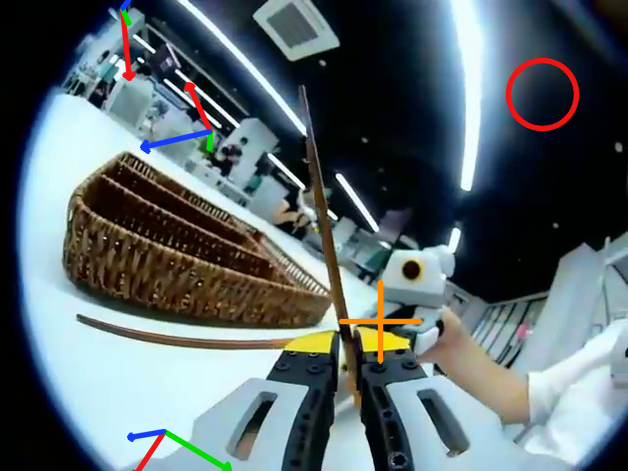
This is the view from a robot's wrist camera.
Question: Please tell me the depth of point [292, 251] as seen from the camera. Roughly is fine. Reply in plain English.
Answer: Roughly 34 inches.

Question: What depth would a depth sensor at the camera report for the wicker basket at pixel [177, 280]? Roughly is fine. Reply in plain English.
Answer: About 4 inches.

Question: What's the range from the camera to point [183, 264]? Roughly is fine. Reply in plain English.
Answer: About 4 inches.

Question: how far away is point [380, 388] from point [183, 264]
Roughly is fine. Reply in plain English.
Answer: About 5 inches, straight-line.

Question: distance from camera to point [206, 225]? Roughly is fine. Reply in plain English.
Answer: Its depth is about 10 inches.

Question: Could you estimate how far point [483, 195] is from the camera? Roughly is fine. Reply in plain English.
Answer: That's 88 inches.

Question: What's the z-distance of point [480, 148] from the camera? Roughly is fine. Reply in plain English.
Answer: Roughly 67 inches.

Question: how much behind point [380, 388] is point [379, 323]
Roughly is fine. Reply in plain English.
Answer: 5 inches behind.

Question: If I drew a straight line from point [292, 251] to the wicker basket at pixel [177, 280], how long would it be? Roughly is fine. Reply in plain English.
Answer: It's about 30 inches.

